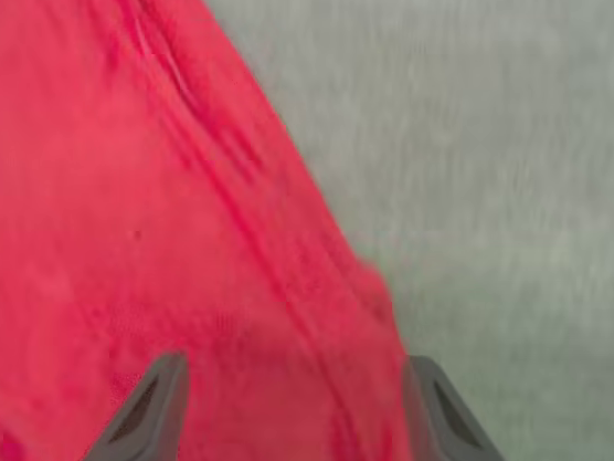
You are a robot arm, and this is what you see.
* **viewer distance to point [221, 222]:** 15.5 cm
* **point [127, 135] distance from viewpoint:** 16.3 cm
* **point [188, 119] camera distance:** 16.1 cm
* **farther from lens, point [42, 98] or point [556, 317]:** point [42, 98]
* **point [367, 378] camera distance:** 14.0 cm
